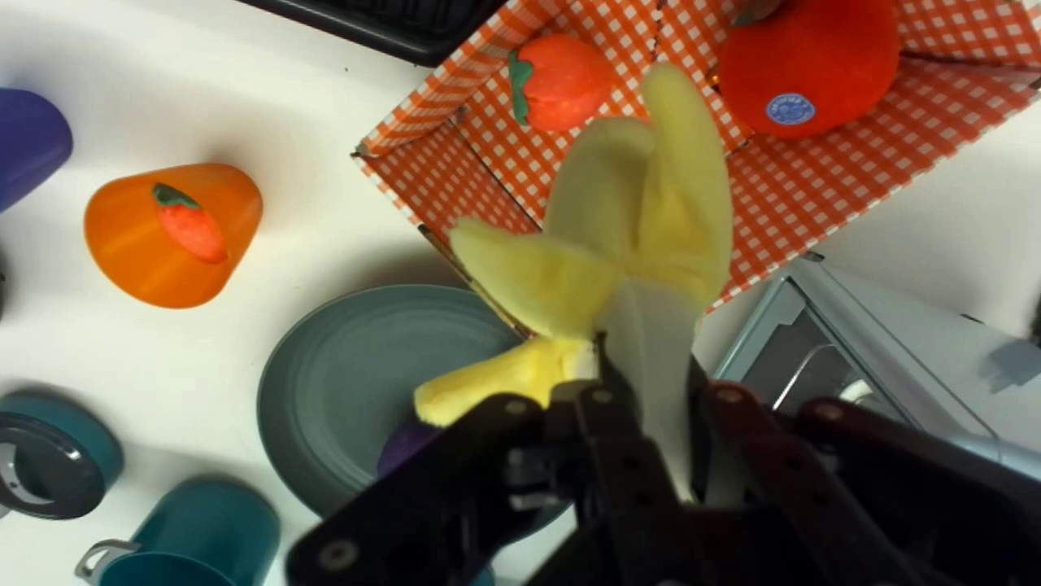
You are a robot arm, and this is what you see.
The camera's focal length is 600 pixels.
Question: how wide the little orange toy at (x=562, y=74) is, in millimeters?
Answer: approximately 53mm

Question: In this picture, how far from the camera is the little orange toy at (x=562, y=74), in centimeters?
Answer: approximately 30.1cm

